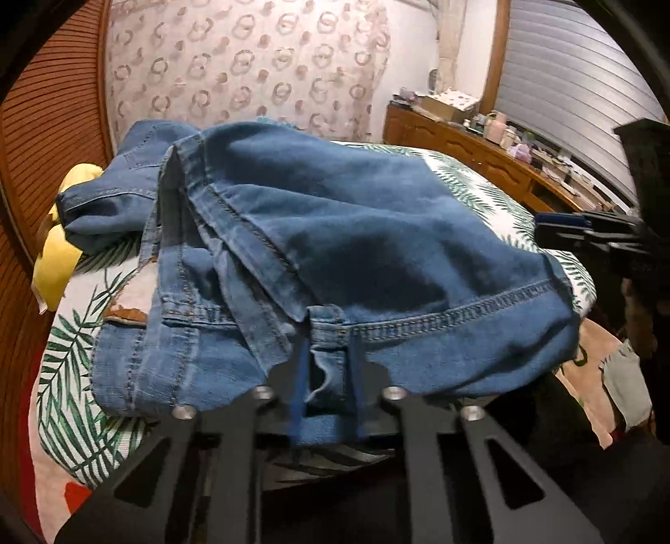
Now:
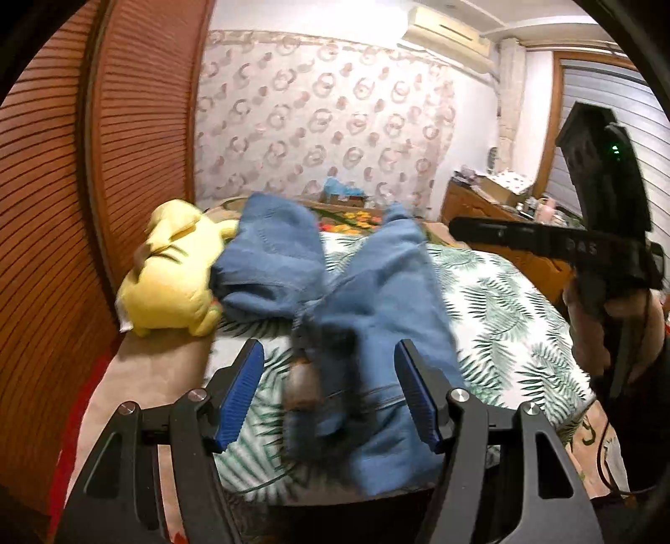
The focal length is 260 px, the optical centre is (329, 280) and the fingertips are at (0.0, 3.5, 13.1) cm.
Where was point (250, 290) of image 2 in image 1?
[93, 210]
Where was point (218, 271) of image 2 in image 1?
[61, 200]
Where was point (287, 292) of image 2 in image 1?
[133, 199]
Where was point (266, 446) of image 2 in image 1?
[89, 405]
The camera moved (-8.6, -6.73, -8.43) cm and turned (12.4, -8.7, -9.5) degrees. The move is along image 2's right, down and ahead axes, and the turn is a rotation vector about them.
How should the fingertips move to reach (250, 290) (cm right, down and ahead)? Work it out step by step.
Match in image 1: (93, 210)
Lens distortion: too large to triangulate
Depth ~ 27.7 cm
Right of the camera ~ -8.7 cm
Down from the camera ~ 1.1 cm
Offset = (right, down, depth) - fingertips = (-8.7, 1.1, 27.7) - (0.0, 3.5, 13.1) = (-8.7, -2.4, 14.6) cm
Between the fingers? no
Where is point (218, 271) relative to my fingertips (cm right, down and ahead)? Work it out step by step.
Match in image 1: (61, 200)
Lens distortion: too large to triangulate
Depth ~ 26.2 cm
Right of the camera ~ -12.0 cm
Down from the camera ~ -1.0 cm
Offset = (right, down, depth) - fingertips = (-12.0, -1.0, 26.2) - (0.0, 3.5, 13.1) = (-12.0, -4.5, 13.1) cm
Between the fingers? no
